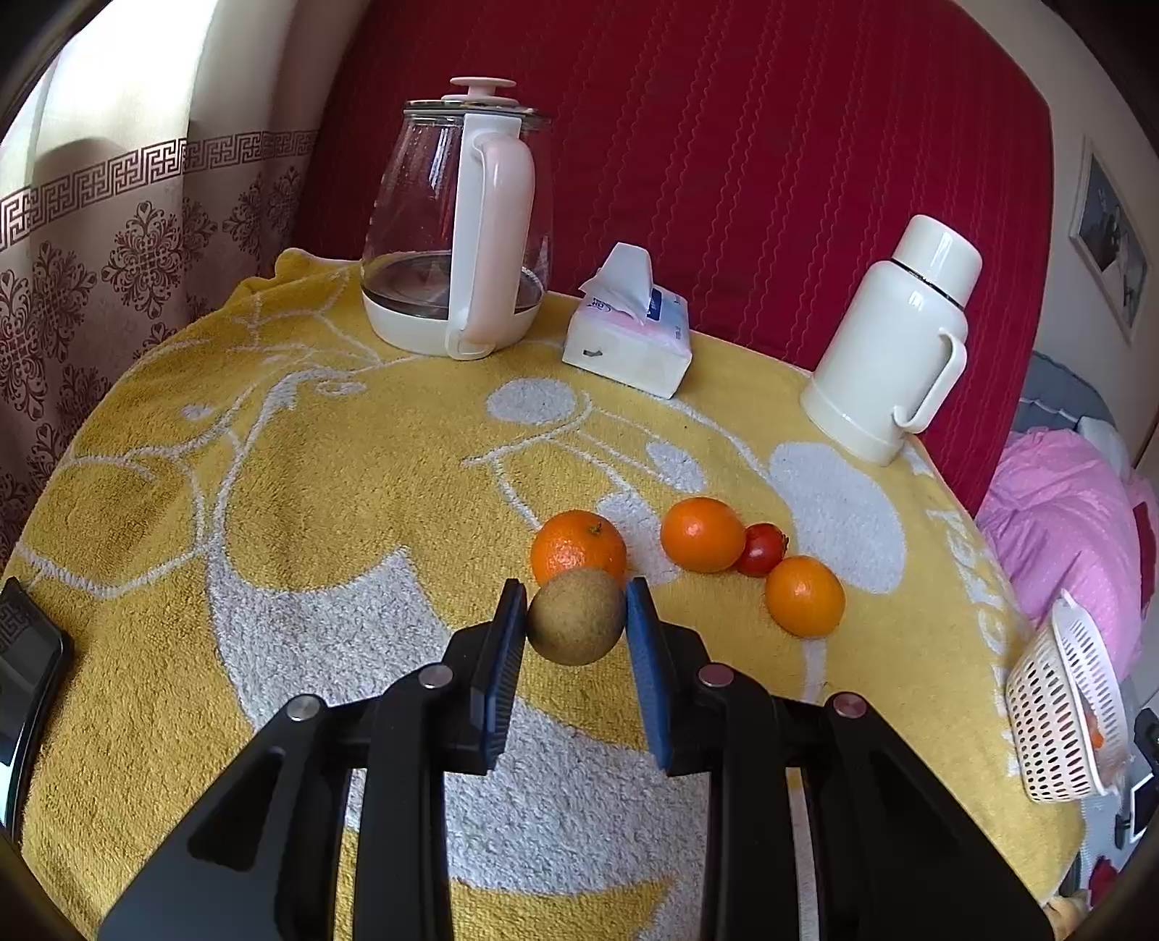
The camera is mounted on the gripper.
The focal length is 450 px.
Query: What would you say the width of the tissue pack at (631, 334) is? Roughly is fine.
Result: approximately 9 centimeters
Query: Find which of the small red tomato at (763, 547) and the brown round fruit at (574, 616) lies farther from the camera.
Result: the small red tomato
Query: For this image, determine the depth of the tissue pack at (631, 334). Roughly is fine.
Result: approximately 31 centimeters
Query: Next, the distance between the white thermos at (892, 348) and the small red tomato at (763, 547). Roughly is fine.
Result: approximately 26 centimeters
